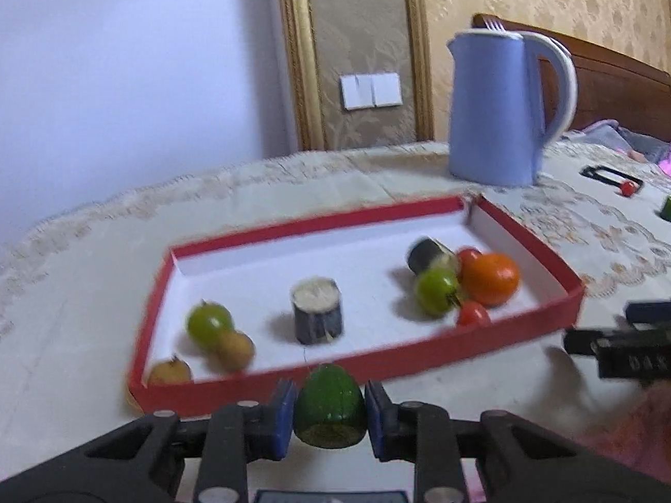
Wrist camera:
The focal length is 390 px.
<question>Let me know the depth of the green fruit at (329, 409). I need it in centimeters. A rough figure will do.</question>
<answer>12 cm</answer>
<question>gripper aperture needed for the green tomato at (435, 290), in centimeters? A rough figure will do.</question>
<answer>3 cm</answer>
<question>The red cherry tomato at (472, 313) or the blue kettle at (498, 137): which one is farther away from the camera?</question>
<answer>The blue kettle</answer>
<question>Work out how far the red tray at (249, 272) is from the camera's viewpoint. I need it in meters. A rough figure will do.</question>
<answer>0.36 m</answer>
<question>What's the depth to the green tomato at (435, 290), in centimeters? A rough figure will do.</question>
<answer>26 cm</answer>
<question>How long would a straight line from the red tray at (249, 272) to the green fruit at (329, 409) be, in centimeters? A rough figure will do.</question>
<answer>25 cm</answer>
